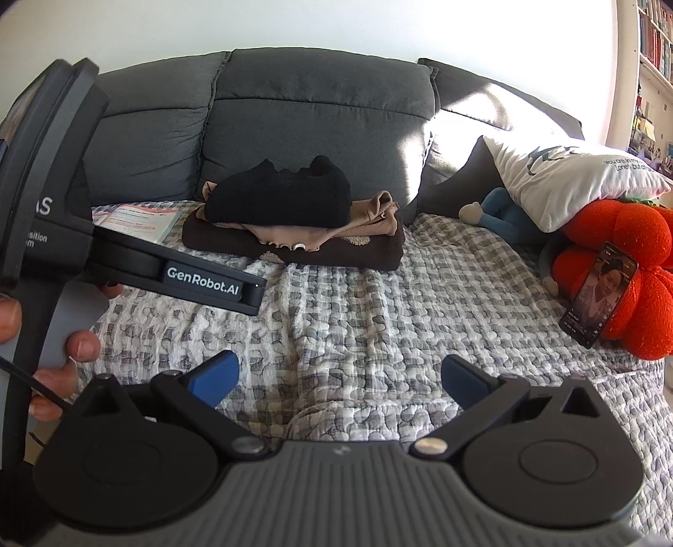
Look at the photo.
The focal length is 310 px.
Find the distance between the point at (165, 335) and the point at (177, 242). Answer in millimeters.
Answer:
About 255 mm.
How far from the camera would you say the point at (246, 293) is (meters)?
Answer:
About 0.140 m.
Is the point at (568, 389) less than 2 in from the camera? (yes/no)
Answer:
No.
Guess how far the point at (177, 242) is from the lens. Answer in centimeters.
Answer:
About 53.8 cm.
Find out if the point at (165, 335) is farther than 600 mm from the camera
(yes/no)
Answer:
No.
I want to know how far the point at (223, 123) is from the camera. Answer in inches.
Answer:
About 26.8 in.
